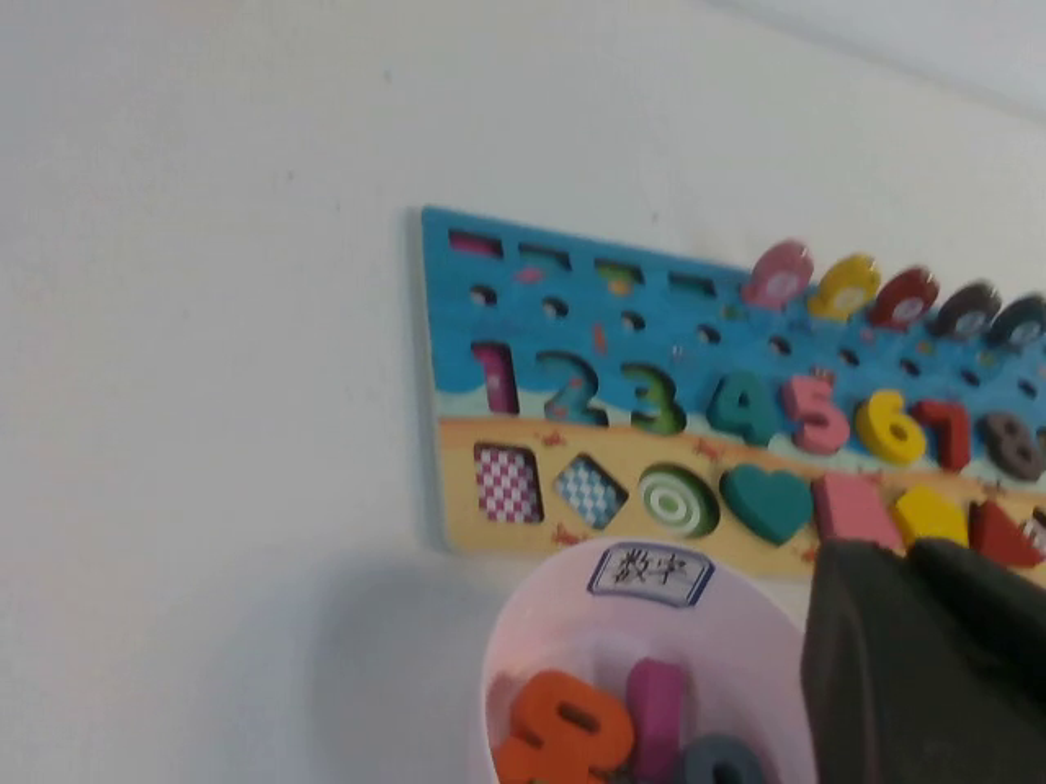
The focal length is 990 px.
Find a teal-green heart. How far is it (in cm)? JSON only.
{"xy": [772, 505], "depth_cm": 39.3}
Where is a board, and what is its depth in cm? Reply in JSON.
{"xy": [626, 391], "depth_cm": 41.9}
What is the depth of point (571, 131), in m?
0.547
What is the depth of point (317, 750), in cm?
28.6
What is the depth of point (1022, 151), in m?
0.753
